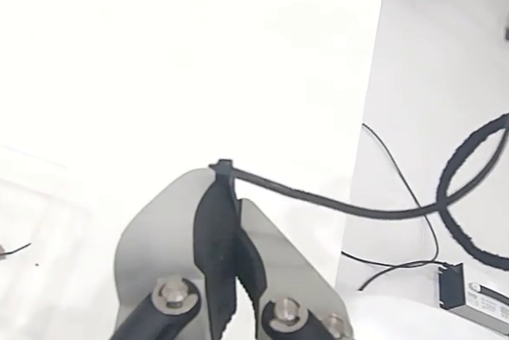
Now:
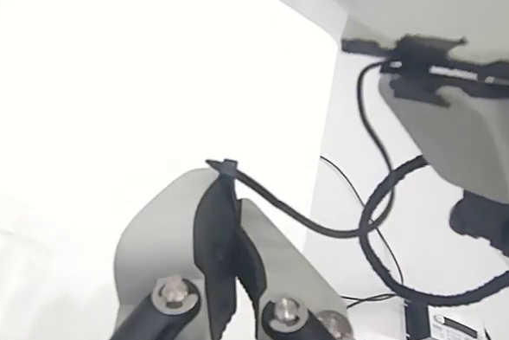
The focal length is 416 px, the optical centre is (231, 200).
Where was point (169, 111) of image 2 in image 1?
[206, 68]
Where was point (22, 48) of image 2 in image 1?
[52, 4]
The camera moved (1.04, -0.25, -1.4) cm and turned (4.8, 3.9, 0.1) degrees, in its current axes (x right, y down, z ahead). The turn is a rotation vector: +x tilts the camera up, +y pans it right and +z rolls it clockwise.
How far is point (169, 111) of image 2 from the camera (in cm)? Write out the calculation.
Same point in image 1: (206, 68)
Lens distortion: small
With the camera's turn undone = (206, 68) rotated by (-4.8, -3.9, -0.1) degrees = (178, 105)
Parallax in x = 178 - 169 = 9 px, too small to triangulate
Depth ≈ 42.4 cm
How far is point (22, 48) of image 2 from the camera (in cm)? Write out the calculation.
Same point in image 1: (52, 4)
Lens distortion: too large to triangulate
Depth ≈ 38.0 cm
